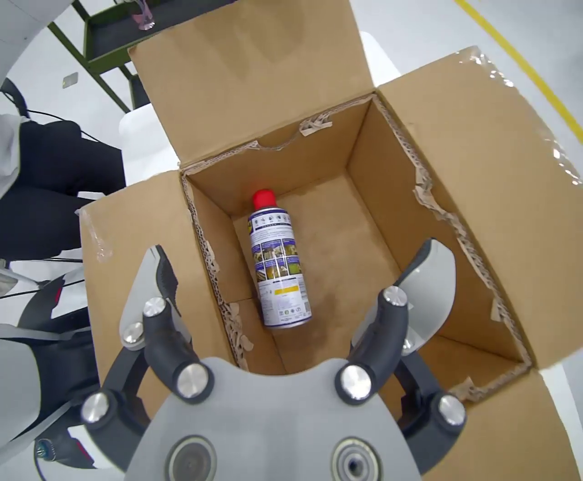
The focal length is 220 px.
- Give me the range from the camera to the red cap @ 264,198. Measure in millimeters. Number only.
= 325
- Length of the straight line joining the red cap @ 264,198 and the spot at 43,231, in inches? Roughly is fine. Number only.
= 23
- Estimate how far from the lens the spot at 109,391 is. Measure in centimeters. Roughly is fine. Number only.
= 7
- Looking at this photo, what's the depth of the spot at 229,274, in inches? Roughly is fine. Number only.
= 10
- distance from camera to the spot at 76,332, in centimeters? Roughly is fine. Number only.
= 66
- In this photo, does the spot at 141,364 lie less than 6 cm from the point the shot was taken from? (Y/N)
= N
